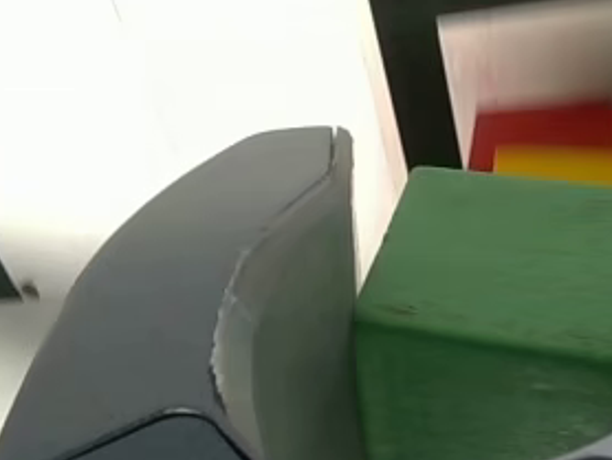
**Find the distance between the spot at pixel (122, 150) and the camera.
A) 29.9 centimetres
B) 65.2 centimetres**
A

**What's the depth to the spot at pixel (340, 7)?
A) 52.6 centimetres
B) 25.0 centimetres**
B

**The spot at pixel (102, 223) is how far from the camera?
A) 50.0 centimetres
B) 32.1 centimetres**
B

